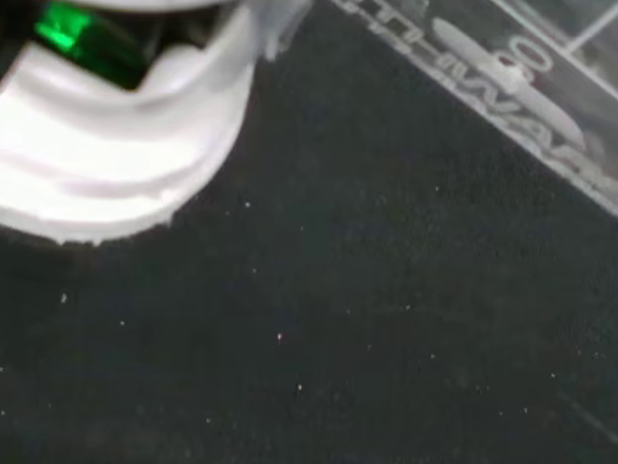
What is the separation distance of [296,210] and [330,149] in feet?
0.064

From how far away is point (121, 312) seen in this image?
0.828 ft

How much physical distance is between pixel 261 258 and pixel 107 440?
2.21 inches

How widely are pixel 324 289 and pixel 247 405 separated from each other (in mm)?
34

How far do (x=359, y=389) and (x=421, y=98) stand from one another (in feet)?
0.266

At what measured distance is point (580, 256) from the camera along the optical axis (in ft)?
0.896

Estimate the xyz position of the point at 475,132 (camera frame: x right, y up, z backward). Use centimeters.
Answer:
(4.4, 2.7, -28.2)

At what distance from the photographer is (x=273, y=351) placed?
254mm

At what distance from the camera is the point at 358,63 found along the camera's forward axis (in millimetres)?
285

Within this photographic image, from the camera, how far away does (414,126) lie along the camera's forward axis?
280 mm

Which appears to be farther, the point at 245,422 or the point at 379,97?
the point at 379,97

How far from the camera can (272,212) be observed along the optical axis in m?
0.266

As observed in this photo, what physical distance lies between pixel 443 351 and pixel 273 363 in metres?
0.042

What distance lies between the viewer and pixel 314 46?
0.285 metres

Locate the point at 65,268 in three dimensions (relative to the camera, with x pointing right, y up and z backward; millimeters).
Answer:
(-57, -9, -254)

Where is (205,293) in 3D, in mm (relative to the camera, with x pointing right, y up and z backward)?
(-25, -15, -257)

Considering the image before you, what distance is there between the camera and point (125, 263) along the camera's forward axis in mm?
257

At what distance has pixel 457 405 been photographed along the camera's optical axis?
255 millimetres

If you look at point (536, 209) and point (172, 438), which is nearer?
point (172, 438)

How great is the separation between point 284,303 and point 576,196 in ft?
0.273

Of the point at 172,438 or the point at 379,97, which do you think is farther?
the point at 379,97
